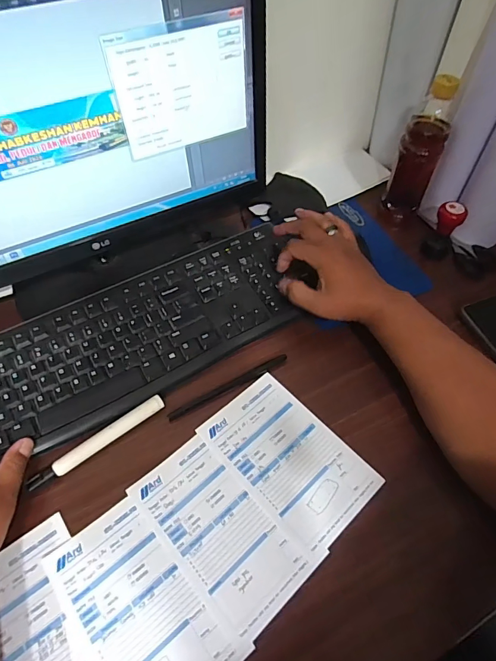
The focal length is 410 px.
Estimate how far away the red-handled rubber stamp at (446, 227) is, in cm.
54.0
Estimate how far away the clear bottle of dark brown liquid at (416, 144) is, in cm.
55.1
